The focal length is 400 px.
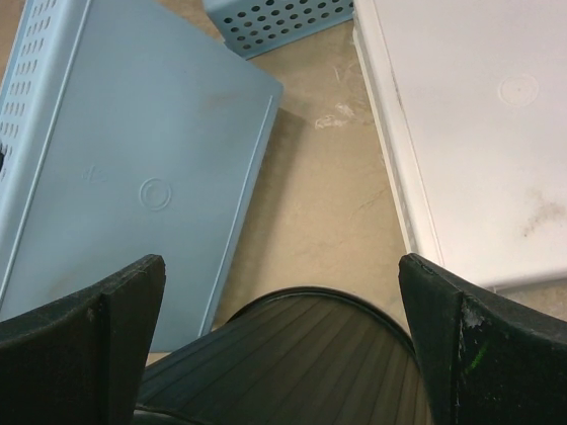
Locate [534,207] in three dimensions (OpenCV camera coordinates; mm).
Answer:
(175, -3, 274)

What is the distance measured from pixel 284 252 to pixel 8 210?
0.24m

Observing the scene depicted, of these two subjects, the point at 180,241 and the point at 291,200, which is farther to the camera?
the point at 291,200

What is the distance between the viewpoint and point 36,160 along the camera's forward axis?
0.25 meters

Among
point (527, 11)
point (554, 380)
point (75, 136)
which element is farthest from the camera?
point (527, 11)

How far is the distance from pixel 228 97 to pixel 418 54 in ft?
0.52

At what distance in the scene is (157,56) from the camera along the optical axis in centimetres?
28.9

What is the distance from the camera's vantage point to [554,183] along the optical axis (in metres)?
0.27

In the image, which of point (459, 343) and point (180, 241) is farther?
point (180, 241)

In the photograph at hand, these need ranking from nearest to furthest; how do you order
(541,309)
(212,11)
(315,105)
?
(541,309) → (212,11) → (315,105)

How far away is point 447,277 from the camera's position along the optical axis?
0.375ft

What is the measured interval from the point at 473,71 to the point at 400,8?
79 mm

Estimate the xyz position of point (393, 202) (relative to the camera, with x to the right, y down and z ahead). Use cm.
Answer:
(10.7, -0.9, 38.6)

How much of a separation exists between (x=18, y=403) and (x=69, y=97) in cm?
23.6

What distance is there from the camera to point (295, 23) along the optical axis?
0.41 meters

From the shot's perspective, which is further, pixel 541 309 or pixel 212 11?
pixel 212 11

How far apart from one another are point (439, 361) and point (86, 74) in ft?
0.87

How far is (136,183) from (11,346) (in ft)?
0.79

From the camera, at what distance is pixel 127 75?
277 millimetres

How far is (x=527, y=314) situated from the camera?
0.09 m

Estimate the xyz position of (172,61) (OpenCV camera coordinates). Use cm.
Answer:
(-8.3, -11.3, 29.7)

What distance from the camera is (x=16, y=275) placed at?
0.826 ft

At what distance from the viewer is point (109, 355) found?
10.3 centimetres
